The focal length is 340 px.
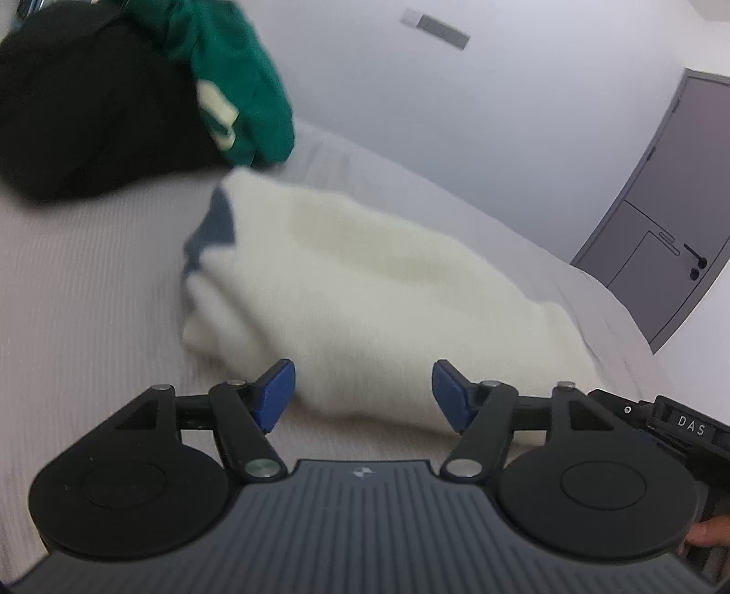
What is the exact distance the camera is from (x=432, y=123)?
1.634 meters

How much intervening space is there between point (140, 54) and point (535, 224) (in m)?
2.112

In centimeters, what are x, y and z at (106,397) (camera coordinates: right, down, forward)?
(-16.7, 6.3, 16.7)

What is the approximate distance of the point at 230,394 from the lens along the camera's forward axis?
0.094 meters

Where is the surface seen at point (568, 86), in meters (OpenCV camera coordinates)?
(1.114, -1.166, 1.361)

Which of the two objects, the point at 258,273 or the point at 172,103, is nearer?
the point at 258,273

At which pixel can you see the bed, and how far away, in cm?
[82,297], 20.4 cm

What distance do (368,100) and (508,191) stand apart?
37.15 inches

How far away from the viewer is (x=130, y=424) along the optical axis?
72 millimetres

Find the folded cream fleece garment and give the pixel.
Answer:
(365, 283)

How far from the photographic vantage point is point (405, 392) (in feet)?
0.726

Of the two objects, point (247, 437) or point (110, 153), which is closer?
point (247, 437)

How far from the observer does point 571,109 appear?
143.6 cm

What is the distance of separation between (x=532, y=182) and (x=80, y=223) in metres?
2.047

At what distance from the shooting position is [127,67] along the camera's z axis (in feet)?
0.761

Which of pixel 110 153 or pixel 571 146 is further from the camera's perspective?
pixel 571 146

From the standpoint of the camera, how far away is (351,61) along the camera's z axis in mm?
1473

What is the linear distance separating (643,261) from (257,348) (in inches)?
76.71

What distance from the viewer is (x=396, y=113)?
1.626m
